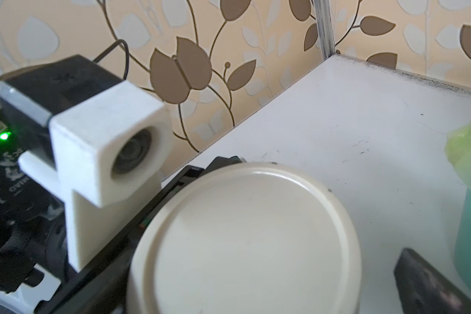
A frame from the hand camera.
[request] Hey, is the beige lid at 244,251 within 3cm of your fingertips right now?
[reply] Yes.
